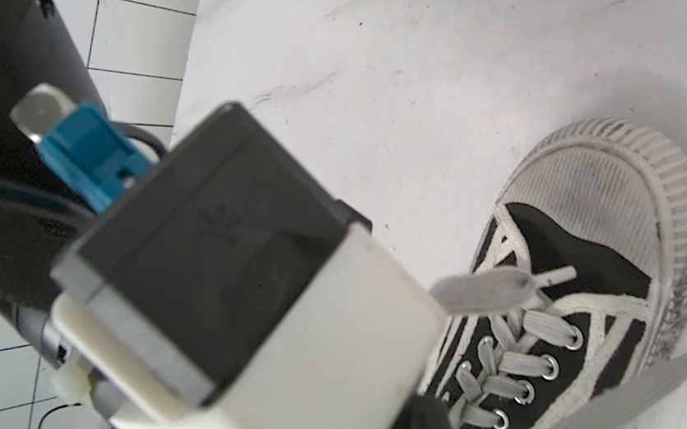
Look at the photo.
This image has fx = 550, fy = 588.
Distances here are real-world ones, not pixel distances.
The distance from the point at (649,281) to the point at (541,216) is 5.2 cm.
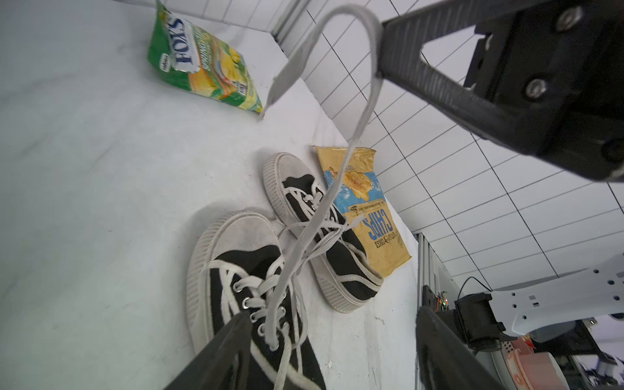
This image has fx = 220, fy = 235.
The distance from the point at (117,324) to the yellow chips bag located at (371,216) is 40.5 cm.
